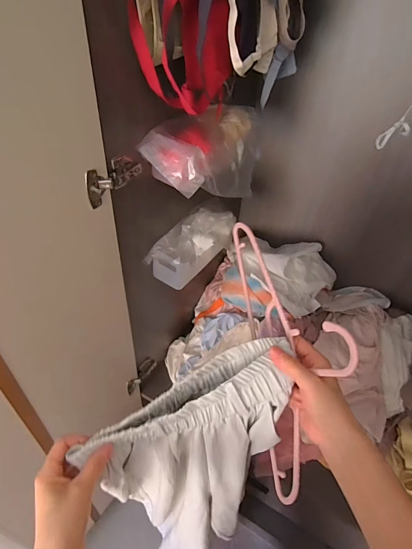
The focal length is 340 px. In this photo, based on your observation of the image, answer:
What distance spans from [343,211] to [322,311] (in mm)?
320

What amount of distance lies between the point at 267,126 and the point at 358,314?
1.995ft

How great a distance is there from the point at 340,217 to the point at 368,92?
0.352m

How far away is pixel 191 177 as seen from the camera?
55.4 centimetres

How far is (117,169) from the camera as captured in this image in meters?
0.548

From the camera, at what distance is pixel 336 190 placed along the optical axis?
1.012m

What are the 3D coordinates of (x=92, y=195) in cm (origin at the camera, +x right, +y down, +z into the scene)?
(-17.5, -12.2, 52.1)

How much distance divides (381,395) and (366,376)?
0.055 m

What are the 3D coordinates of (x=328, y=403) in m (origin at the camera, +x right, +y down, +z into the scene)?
(0.135, 0.142, 0.370)

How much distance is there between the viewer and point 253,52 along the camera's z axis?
1.909 feet

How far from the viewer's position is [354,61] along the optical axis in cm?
79.1

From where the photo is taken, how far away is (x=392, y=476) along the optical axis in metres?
0.353

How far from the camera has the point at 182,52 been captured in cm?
51.8

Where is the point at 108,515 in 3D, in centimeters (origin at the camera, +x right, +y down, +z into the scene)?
(-33.7, 83.6, 116.6)

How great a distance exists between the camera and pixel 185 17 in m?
0.490

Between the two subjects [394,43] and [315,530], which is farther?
[315,530]

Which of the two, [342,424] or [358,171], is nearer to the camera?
[342,424]

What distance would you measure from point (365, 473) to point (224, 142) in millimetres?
566

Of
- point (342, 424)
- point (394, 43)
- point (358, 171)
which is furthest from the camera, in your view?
point (358, 171)

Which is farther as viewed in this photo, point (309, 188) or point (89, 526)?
point (89, 526)

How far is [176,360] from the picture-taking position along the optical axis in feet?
3.400

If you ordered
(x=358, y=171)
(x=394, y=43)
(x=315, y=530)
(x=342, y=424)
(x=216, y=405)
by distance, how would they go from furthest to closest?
(x=315, y=530), (x=358, y=171), (x=394, y=43), (x=216, y=405), (x=342, y=424)

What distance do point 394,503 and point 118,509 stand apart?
1.147 m
